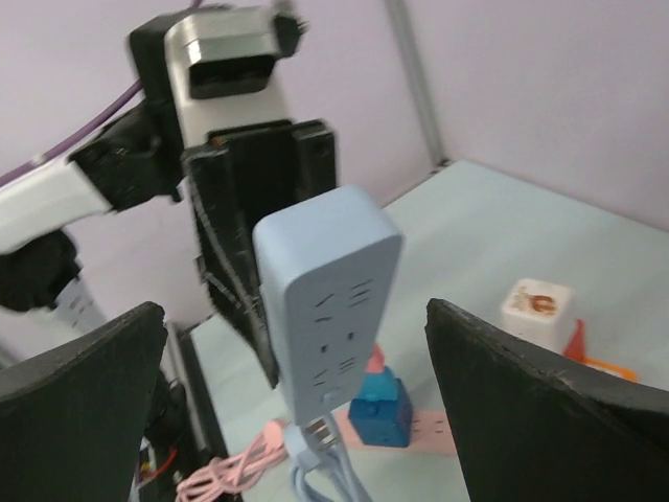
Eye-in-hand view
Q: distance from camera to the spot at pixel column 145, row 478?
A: 64.9 cm.
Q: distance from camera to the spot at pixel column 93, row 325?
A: 54.2 cm.
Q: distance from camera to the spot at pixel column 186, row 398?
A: 75.5 cm.
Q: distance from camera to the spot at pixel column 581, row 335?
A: 51.5 cm.
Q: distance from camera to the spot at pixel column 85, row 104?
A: 72.4 cm.
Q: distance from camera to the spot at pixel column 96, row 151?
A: 33.0 cm.
